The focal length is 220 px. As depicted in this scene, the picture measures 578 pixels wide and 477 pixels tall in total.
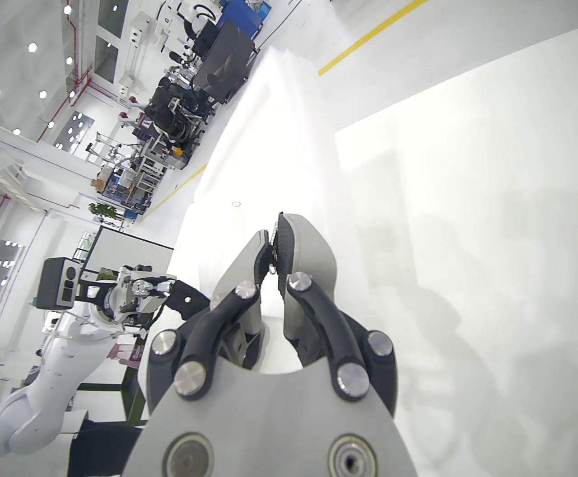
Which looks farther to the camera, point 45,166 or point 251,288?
point 45,166

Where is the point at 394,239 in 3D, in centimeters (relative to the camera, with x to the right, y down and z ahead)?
(11.5, 0.7, 20.9)

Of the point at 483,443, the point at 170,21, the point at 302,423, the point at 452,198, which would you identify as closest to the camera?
the point at 302,423

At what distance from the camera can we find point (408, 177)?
216 mm

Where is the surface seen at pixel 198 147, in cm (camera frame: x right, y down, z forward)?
(-163.7, -171.8, 438.1)

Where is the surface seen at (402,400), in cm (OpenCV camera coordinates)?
(10.0, 13.5, 16.4)

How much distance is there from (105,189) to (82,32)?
4.302 metres

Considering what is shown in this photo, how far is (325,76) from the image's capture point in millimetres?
1662

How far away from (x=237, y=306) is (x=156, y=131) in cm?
535.4

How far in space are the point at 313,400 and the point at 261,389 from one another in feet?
0.044

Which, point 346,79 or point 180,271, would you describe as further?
point 346,79

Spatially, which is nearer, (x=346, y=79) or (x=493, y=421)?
(x=493, y=421)

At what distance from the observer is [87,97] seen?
5983 millimetres

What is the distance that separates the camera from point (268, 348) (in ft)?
0.962

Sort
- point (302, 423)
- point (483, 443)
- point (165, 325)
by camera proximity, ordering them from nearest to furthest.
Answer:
1. point (302, 423)
2. point (483, 443)
3. point (165, 325)

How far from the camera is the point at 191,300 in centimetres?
33.2

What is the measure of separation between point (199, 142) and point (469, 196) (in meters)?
4.964

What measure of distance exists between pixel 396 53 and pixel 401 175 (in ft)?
4.710

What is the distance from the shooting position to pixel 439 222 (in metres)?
0.182

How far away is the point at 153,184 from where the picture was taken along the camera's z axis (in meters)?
5.894

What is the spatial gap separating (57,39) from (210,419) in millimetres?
8654

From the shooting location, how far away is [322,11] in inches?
84.30

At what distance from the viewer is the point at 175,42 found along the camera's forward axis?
3904mm
